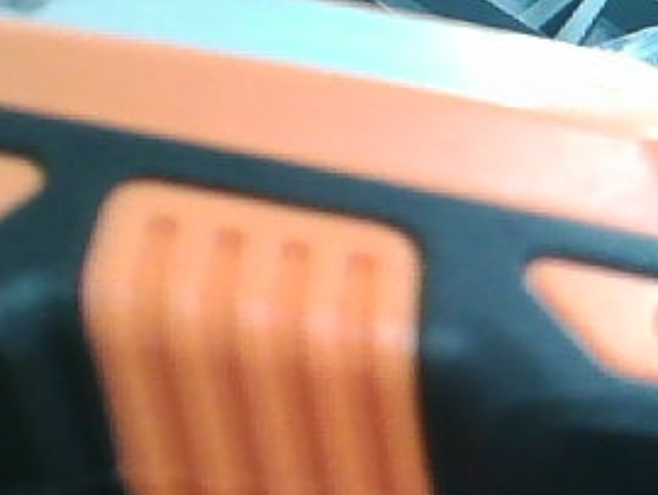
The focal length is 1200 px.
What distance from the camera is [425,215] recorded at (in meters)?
0.070

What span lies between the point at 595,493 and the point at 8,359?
3.2 centimetres

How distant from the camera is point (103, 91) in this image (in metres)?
0.076

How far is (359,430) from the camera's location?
67 millimetres

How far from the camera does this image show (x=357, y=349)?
65 mm

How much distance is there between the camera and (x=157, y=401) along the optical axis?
0.069 metres

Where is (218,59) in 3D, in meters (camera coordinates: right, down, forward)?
(-0.007, -0.012, 0.081)

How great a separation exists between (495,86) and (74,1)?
0.030m

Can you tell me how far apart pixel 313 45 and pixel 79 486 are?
0.035m

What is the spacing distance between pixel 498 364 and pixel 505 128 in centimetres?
2.1

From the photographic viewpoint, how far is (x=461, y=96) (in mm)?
82

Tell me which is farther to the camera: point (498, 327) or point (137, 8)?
point (137, 8)

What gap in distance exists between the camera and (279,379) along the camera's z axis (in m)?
0.067

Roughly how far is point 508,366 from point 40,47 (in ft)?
0.122

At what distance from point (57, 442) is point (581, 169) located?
3.5 cm

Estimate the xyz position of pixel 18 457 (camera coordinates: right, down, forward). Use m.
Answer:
(-0.017, 0.012, 0.071)

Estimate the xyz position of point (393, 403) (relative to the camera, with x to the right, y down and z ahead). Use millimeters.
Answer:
(4, 9, 66)

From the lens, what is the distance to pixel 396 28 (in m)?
0.097

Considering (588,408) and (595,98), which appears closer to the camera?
(588,408)

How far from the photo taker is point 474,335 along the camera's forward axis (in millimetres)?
65
